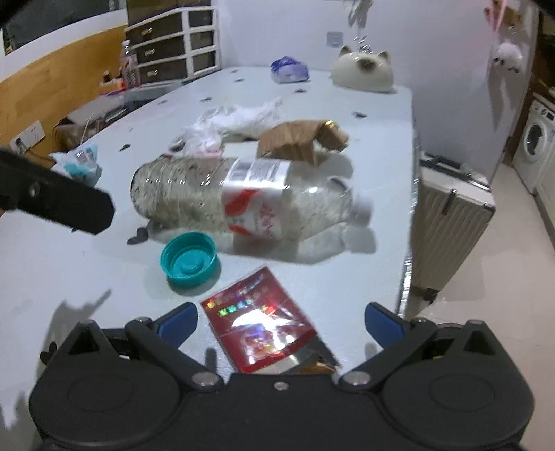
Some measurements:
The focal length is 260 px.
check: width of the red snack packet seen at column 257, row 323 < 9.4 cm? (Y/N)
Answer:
Y
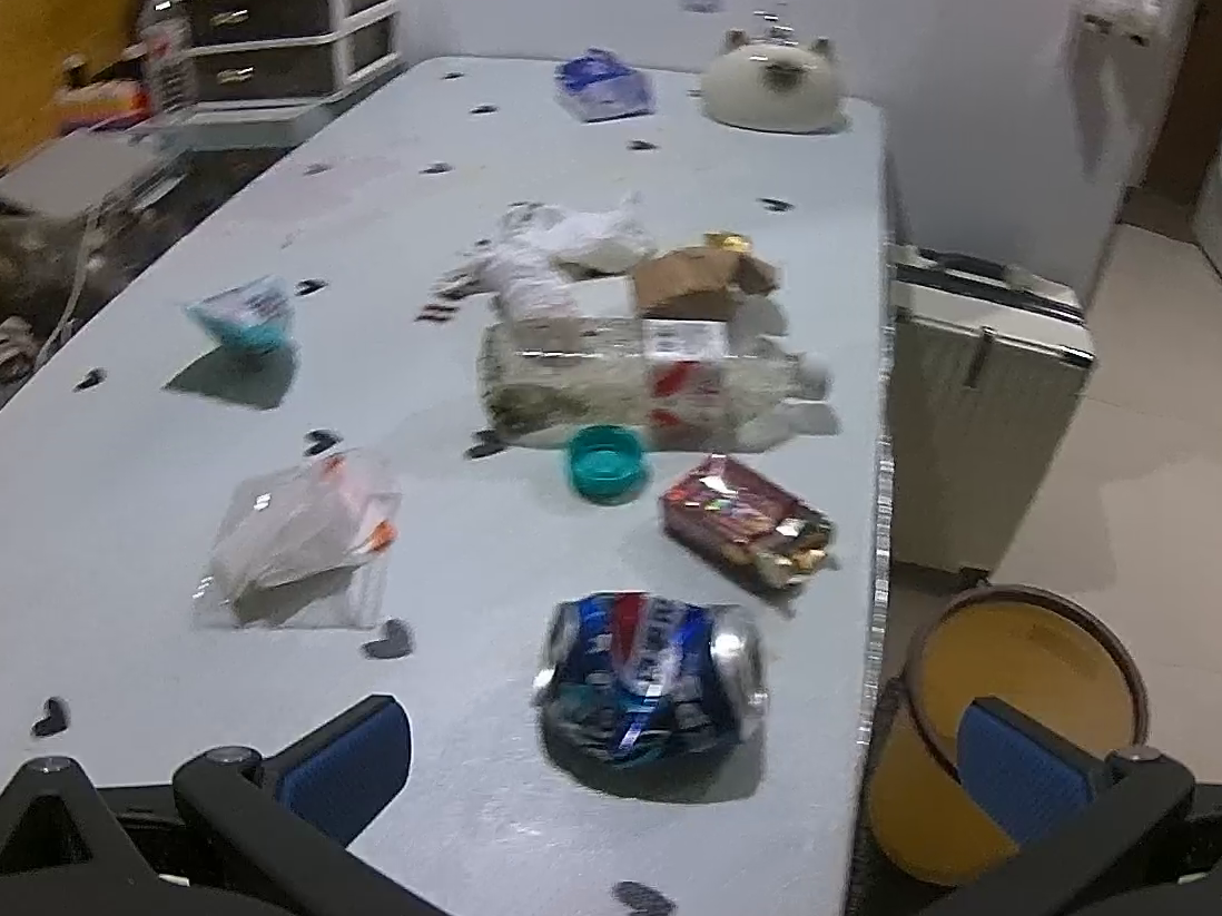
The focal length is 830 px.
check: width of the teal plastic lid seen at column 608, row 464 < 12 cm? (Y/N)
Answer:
Y
